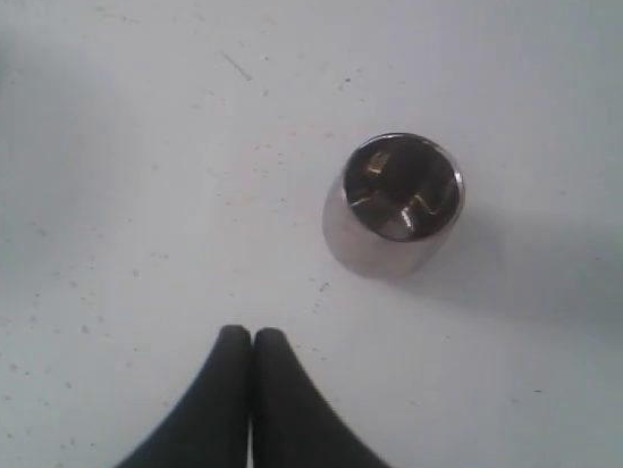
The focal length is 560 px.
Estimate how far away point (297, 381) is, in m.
0.099
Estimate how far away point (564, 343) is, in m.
0.355
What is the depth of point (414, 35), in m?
0.454
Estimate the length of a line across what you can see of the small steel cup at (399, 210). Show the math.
True size ≈ 6.7 cm
Edges: (342, 174), (444, 239)
Size in pixels = √((444 - 342)² + (239 - 174)²) = 121 px
